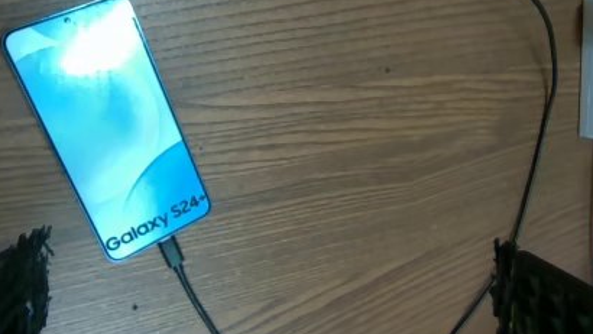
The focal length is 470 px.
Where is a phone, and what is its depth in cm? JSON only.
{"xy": [80, 58], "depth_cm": 27.9}
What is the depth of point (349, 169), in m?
0.386
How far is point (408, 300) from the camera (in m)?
0.434
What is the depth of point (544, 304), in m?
0.079
